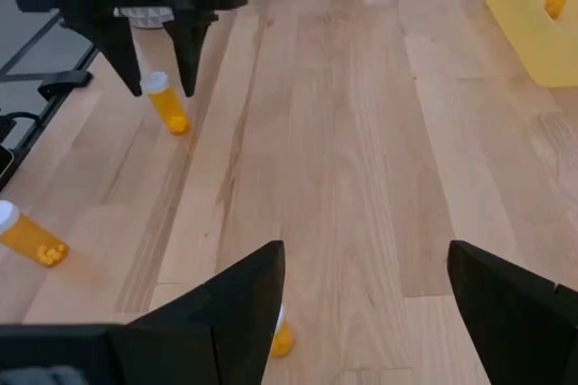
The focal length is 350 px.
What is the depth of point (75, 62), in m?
0.459
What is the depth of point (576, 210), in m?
0.281
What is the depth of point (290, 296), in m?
0.253
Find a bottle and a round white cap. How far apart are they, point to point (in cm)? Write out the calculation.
Bottle: pixel (15, 230), depth ≈ 24.3 cm
Round white cap: pixel (3, 212), depth ≈ 23.8 cm
Gap across the image ≈ 1.4 cm
Depth gap = 24.3 - 23.8 = 0.5 cm
Distance = sqrt(gap across the image^2 + depth gap^2) = sqrt(1.4^2 + 0.5^2) = 1.5 cm
